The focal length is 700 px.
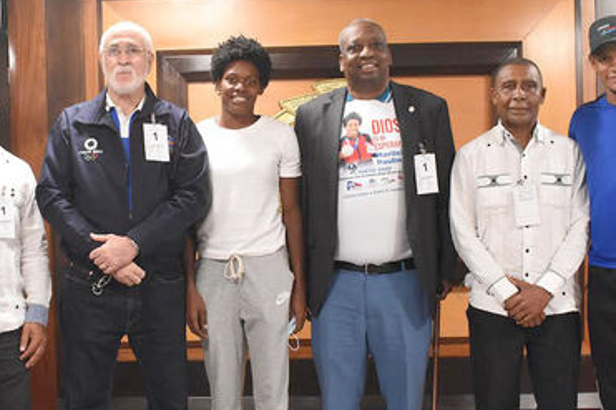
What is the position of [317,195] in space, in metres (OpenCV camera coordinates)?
(0.03, -0.04, 2.65)

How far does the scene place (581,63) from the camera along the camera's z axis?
169 inches

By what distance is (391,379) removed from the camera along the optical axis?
2658 mm

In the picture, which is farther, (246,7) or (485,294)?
(246,7)

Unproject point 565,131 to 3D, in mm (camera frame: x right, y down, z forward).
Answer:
(1508, -423, 4315)

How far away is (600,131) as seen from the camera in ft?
8.81

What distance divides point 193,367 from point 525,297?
2295mm

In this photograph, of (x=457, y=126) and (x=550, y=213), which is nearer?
(x=550, y=213)

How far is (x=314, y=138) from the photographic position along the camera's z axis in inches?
107

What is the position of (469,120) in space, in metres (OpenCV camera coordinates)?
(0.96, -0.50, 4.33)

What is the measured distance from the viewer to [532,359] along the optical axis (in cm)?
261

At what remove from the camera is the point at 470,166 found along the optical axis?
265 cm

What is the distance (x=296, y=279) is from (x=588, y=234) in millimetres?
1093

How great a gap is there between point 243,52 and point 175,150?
0.45 metres

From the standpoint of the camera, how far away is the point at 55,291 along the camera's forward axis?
13.5 feet

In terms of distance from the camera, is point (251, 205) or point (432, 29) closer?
point (251, 205)

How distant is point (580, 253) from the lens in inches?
102

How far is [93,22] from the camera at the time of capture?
4155 millimetres

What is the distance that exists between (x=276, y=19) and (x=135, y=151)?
202 cm

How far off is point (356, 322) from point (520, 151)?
2.86ft

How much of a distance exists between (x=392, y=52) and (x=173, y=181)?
84.6 inches
